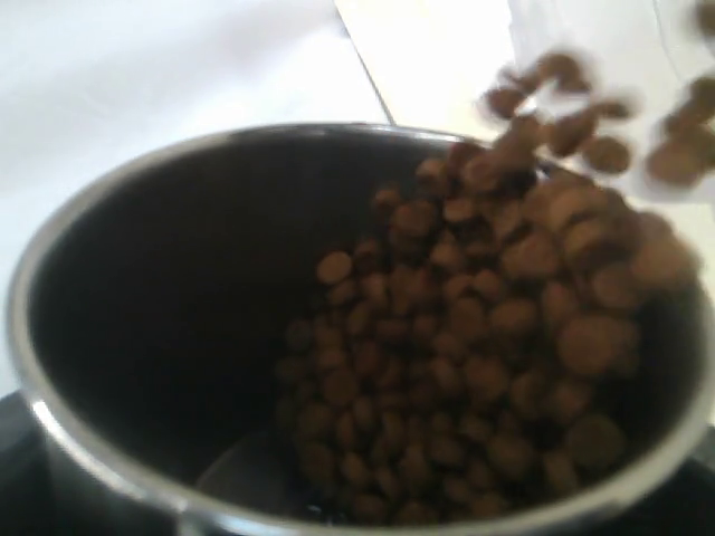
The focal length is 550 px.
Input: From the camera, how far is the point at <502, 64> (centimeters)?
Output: 36.7 cm
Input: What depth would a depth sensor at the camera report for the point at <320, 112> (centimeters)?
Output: 50.3 cm
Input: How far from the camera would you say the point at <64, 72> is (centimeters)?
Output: 43.1 cm
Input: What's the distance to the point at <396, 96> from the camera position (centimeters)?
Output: 50.3 cm
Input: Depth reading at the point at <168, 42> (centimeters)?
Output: 46.7 cm
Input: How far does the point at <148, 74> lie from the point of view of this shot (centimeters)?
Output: 45.5 cm
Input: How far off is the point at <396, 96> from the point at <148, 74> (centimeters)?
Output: 21.3 cm
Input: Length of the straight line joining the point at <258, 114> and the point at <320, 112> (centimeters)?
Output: 5.7 cm
